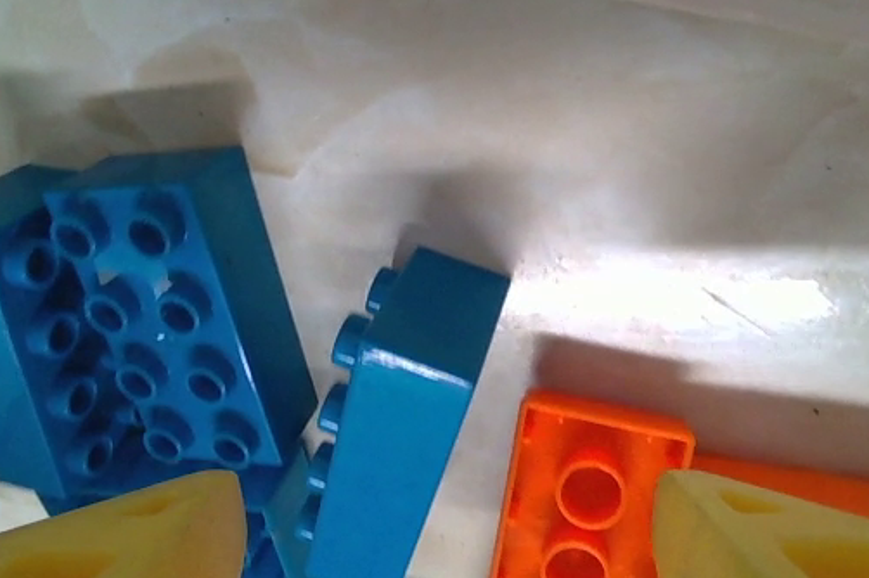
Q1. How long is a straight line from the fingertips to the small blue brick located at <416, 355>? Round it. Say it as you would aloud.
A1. Two centimetres.

